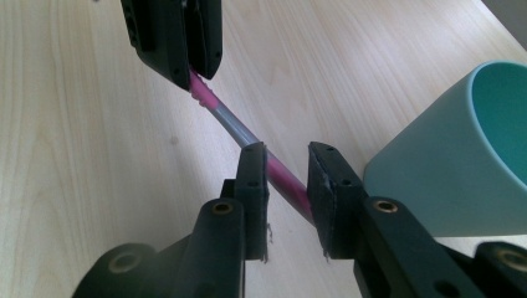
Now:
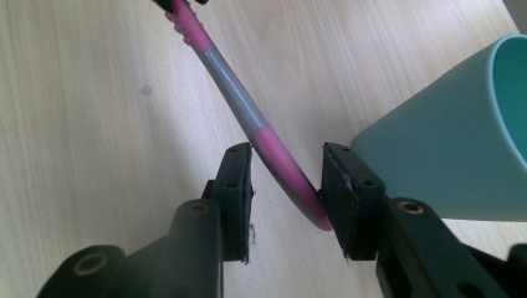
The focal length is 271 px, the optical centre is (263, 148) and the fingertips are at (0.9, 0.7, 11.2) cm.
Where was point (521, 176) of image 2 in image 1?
[515, 190]
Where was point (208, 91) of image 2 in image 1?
[226, 136]
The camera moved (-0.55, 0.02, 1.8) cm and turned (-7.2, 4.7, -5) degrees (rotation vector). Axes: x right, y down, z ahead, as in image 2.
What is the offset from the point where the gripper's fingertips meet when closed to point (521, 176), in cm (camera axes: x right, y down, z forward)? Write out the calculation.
Match in image 1: (515, 190)
Lens distortion: small
Without the rotation = (515, 190) rotated by (7.2, -4.7, 5) degrees = (470, 173)
Parallax in x = 470 - 521 = -51 px
Pixels from centre = 470 - 263 = 207 px
Depth = (focal length * move right - pixels from centre * move ahead) / parallax = (271 * (-0.55) - 207 * 1.8) / (-51) = (-149.05 - 372.6) / (-51) = -521.65 / (-51) = 10.2 cm
Right of the camera = (x - centre x) * depth / focal length = (521 - 263) * 10.2 / 271 = 9.7 cm
Down from the camera = (y - centre y) * depth / focal length = (176 - 148) * 10.2 / 271 = 1.1 cm
From the fingertips = (right, down, depth) - fingertips = (9.7, 1.1, 10.2) - (0.9, 0.7, 11.2) = (8.8, 0.4, -1.0) cm
Between the fingers? no
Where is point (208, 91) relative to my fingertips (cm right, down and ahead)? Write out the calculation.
Match in image 1: (226, 136)
Lens distortion: small
Without the rotation = (226, 136) rotated by (7.2, -4.7, 5) degrees = (205, 97)
Parallax in y = 97 - 91 = 6 px, too small to triangulate
Depth ~ 17.7 cm
Right of the camera = (x - centre x) * depth / focal length = (208 - 263) * 17.7 / 271 = -3.6 cm
Down from the camera = (y - centre y) * depth / focal length = (91 - 148) * 17.7 / 271 = -3.7 cm
From the fingertips = (right, down, depth) - fingertips = (-3.6, -3.7, 17.7) - (0.9, 0.7, 11.2) = (-4.5, -4.4, 6.5) cm
Between the fingers? no
